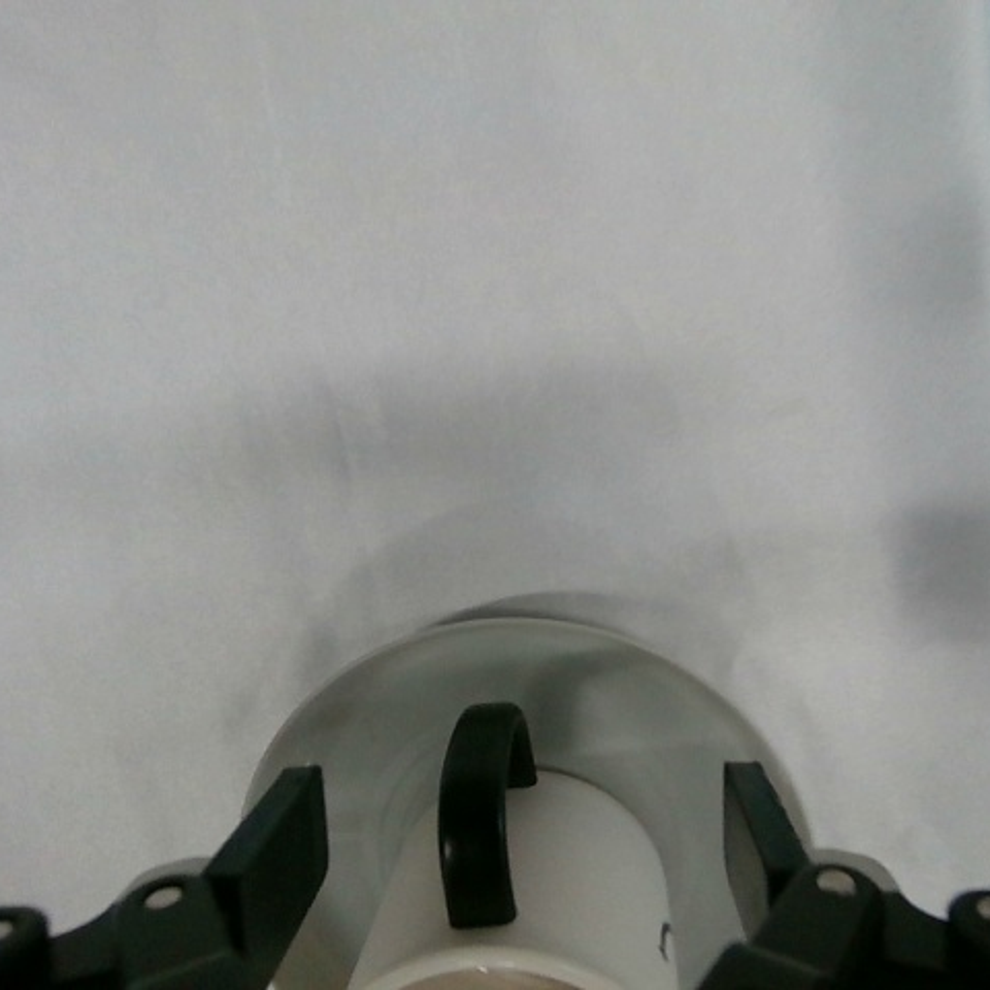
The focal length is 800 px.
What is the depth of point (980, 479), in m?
0.230
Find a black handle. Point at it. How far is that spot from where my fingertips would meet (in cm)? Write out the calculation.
Where the fingertips would meet: at (523, 788), depth ≈ 16.4 cm
Black handle: at (483, 809), depth ≈ 18.1 cm
Forward = object depth − fingertip depth = 18.1 − 16.4 = 1.7 cm
Right of the fingertips ≈ -1.0 cm
Down from the fingertips ≈ 1.1 cm
Distance = √(forward² + right² + down²) = √(1.7² + (-1.0)² + 1.1²) = 2.3 cm
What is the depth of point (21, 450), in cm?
24.4
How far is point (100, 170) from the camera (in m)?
0.226
